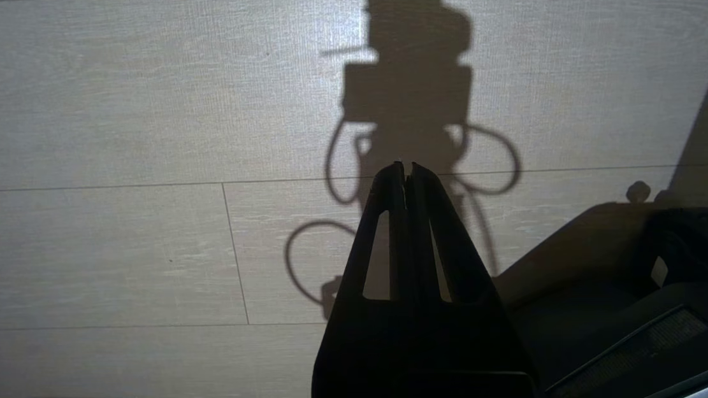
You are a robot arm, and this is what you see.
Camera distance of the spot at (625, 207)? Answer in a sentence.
Its depth is about 17.8 inches.
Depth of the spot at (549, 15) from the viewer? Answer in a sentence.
The depth is 15.2 inches.
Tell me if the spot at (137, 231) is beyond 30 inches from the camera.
no
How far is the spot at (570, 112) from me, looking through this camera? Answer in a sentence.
That's 16.4 inches.
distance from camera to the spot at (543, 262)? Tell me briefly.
About 19.0 inches.
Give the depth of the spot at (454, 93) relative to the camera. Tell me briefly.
16.4 inches.
